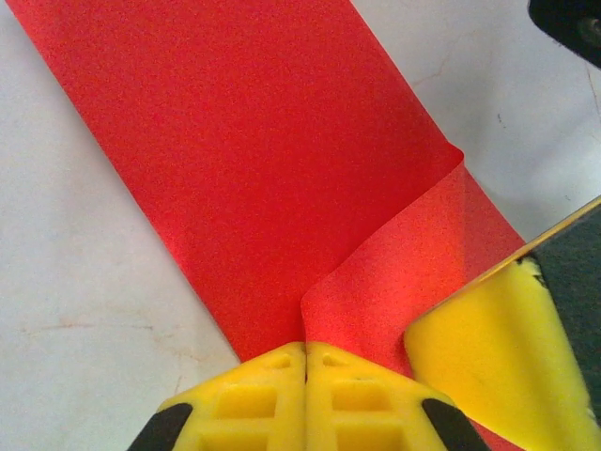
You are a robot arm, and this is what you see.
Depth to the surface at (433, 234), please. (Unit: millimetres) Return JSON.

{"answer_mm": 118}

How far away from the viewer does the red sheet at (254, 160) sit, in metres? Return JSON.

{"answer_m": 0.106}

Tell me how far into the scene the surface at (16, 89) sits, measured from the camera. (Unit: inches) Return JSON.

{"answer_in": 3.6}

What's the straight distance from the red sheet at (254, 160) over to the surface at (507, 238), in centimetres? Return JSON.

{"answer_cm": 9.0}

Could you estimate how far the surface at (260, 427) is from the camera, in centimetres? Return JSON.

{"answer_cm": 5.9}

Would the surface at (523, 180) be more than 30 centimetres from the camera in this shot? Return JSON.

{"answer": false}

